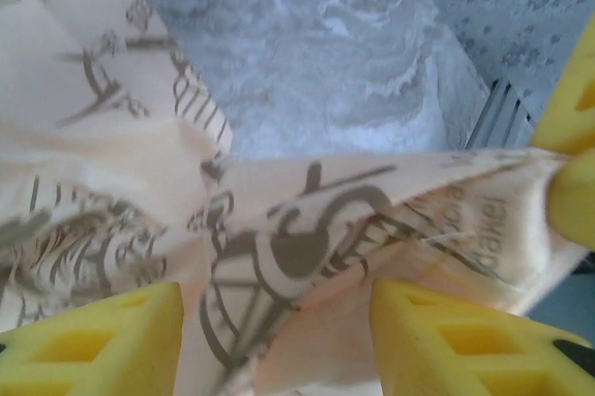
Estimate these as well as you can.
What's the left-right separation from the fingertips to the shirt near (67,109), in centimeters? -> Just about 10.5 centimeters left.
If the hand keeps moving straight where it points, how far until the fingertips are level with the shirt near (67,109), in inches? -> 4.9 inches along the approach axis.
